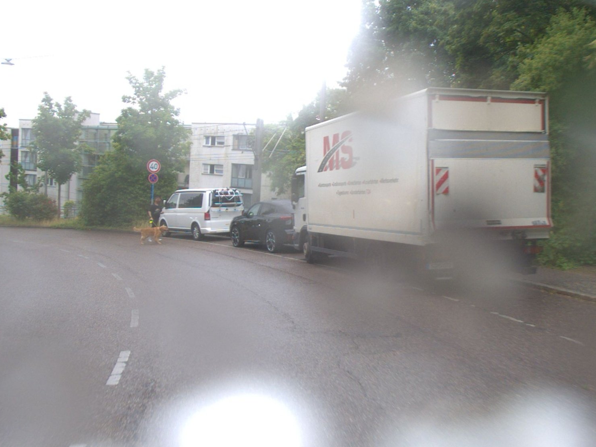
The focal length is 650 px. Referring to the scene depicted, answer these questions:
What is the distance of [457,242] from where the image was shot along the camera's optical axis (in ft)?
35.6

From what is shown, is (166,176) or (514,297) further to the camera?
(166,176)

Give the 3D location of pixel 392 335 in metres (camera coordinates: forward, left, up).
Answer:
(7.85, -1.15, -1.31)

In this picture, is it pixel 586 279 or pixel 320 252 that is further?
pixel 320 252

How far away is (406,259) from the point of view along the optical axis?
42.2ft

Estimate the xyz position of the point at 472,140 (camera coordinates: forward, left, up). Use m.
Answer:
(11.01, -3.00, 1.37)

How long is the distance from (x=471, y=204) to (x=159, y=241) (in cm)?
1618

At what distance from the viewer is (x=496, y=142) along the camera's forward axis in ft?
36.9

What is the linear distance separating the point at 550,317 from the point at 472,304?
1.51m

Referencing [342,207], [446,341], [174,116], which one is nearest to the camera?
[446,341]

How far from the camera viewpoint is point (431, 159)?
10739 millimetres

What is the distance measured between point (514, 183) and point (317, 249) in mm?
6017

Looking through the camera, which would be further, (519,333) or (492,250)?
(492,250)

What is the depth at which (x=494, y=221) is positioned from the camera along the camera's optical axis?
36.2 ft

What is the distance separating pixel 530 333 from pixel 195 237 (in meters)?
19.1

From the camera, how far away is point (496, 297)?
10.6m

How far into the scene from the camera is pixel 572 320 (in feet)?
27.9

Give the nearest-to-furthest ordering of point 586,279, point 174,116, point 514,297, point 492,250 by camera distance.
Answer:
point 514,297 → point 492,250 → point 586,279 → point 174,116

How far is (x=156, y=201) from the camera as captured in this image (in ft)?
83.9

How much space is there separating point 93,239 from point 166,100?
7.39 metres

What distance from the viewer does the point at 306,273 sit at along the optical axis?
14743 mm

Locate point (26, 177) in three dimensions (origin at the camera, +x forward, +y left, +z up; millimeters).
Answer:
(76266, 31566, 5071)

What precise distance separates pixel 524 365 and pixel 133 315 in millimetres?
5690
